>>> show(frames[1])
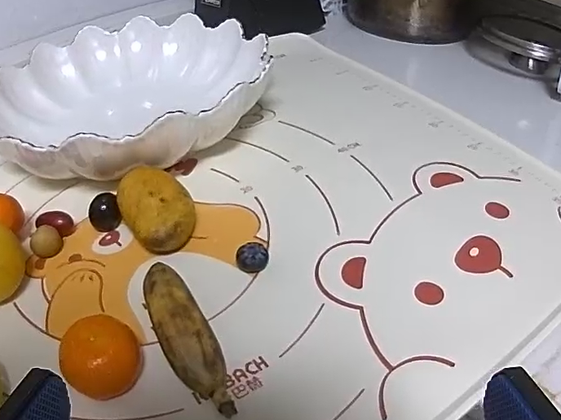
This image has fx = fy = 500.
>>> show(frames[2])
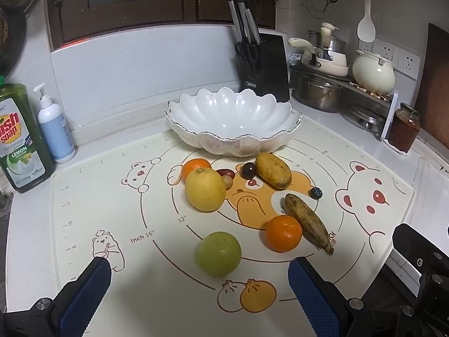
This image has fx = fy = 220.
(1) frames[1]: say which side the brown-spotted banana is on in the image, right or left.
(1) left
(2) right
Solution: 1
